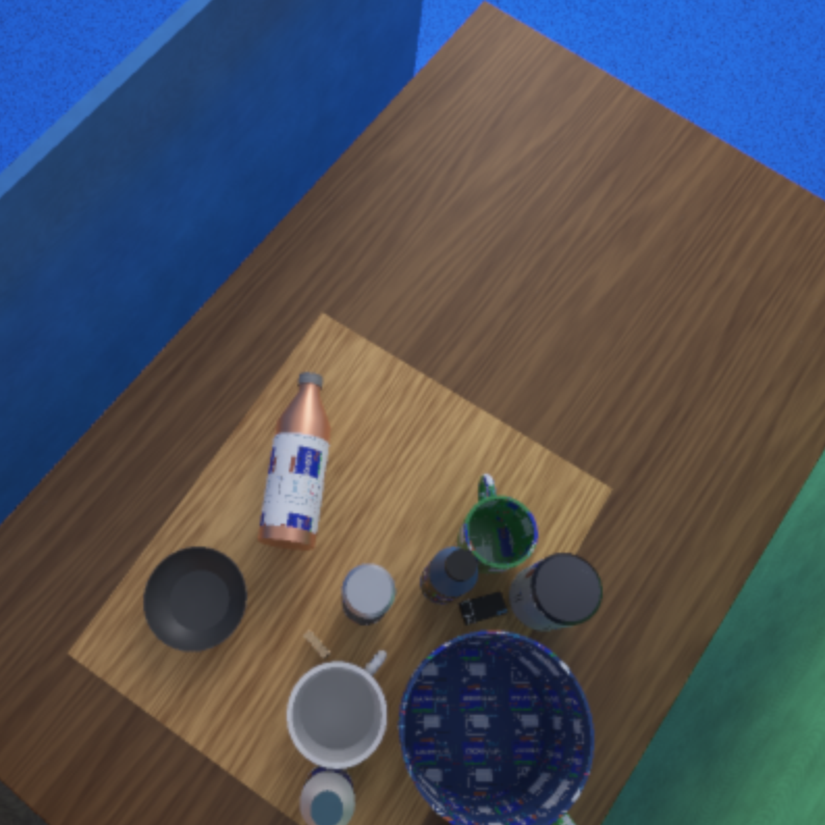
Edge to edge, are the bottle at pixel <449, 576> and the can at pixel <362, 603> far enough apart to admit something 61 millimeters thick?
No
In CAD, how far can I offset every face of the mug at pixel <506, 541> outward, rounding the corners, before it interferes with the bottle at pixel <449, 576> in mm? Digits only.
7
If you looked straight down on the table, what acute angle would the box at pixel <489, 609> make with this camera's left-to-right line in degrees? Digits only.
17
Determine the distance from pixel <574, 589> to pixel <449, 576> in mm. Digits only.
138
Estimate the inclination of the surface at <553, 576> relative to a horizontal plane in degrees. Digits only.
0
